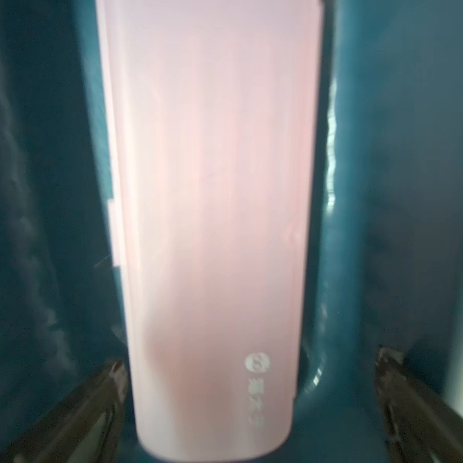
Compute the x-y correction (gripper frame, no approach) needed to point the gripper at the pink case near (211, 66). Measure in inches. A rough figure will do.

left: 1 in, up: 4 in

